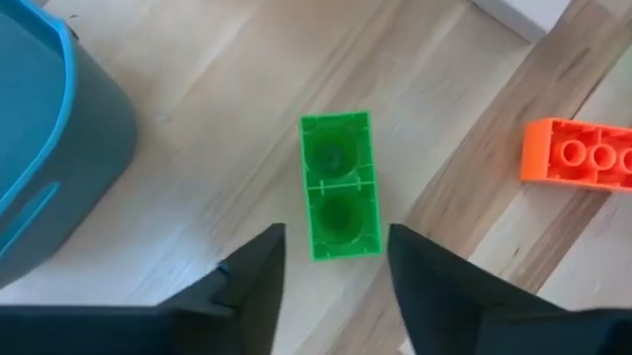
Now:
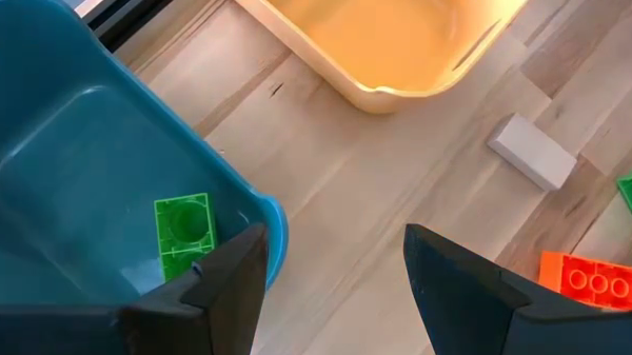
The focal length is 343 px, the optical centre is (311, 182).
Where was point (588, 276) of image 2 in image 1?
[588, 147]
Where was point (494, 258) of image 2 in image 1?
[461, 138]
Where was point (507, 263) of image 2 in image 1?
[478, 144]
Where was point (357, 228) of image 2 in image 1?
[268, 108]
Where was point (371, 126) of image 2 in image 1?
out of view
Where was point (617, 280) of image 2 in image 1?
[630, 151]
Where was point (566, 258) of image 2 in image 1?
[556, 124]
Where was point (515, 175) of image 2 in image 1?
[488, 23]
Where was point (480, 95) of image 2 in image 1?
out of view
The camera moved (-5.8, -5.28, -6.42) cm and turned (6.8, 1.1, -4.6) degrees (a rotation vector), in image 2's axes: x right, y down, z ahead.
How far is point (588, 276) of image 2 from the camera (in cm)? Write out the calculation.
Match in image 1: (588, 147)
Lens distortion: small
Corrected for the turn = (588, 147) rotated by (-6.8, -1.1, 4.6) degrees = (577, 210)
Shift in y = 210 - 276 = -66 px
Pixels from centre = 210 - 182 = 28 px
Depth = (focal length * move down - pixels from centre * move ahead) / shift = (343 * (-5.28) - 28 * (-6.42)) / (-66) = (-1811.04 - (-179.76)) / (-66) = -1631.28 / (-66) = 24.7 cm
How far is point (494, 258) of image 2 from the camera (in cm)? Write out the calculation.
Match in image 1: (461, 138)
Lens distortion: small
Corrected for the turn = (461, 138) rotated by (-6.8, -1.1, 4.6) degrees = (454, 191)
Shift in y = 191 - 258 = -67 px
Pixels from centre = 191 - 182 = 9 px
Depth = (focal length * move down - pixels from centre * move ahead) / shift = (343 * (-5.28) - 9 * (-6.42)) / (-67) = (-1811.04 - (-57.78)) / (-67) = -1753.26 / (-67) = 26.2 cm
